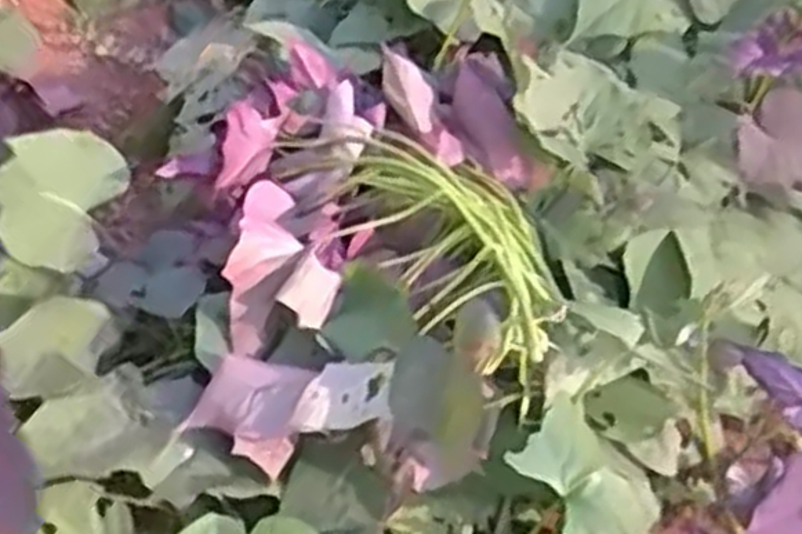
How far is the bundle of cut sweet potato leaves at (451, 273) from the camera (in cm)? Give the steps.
Endpoints: (408, 60), (408, 488)
Actual size ≈ 32.9 cm
Size in the image = 488 − 60 = 428 px
Focal length ≈ 1060 px
Distance from the camera = focal length × actual size / size in the image = 1060 × 32.9 / 428 = 81.5 cm
